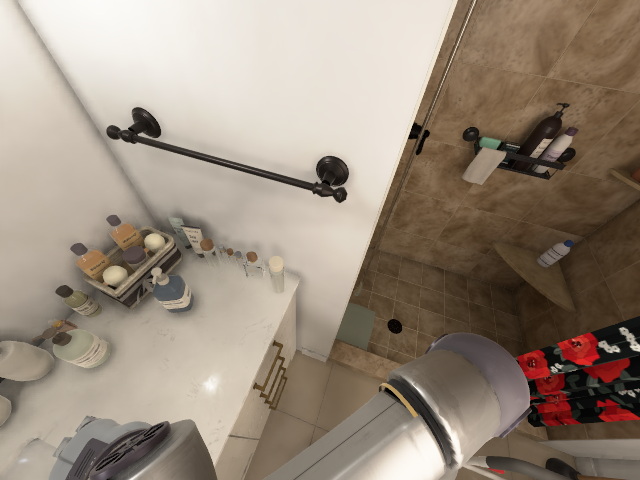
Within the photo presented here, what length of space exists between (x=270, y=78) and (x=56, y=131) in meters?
0.550

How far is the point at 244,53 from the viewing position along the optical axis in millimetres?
401

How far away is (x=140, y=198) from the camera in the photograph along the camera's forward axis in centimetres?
83.1

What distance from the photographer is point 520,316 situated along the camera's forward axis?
1726 mm

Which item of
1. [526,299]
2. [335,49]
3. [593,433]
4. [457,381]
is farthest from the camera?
[526,299]

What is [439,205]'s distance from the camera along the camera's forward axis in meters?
1.573

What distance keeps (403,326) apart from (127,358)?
1479 millimetres

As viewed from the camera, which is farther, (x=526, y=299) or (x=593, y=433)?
(x=526, y=299)

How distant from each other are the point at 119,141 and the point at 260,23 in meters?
0.538

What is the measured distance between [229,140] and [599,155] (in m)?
1.585

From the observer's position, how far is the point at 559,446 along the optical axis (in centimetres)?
127.0

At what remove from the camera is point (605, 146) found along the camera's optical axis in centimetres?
109.2

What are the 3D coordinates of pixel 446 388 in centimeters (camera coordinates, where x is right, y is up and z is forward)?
(10.4, -12.3, 20.4)

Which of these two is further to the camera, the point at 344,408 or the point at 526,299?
the point at 526,299

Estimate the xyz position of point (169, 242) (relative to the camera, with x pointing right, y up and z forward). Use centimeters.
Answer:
(-48.0, -0.8, 78.9)

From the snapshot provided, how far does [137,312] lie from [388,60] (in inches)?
35.07

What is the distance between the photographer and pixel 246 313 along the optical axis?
2.514 ft

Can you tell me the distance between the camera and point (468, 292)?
1852mm

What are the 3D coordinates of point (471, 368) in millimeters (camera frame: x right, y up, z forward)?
(140, -119, 229)

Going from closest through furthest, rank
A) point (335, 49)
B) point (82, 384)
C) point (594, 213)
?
point (335, 49)
point (82, 384)
point (594, 213)

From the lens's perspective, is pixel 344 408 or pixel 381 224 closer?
pixel 344 408

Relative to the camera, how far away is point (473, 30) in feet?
3.171

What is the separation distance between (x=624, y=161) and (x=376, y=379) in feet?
5.254
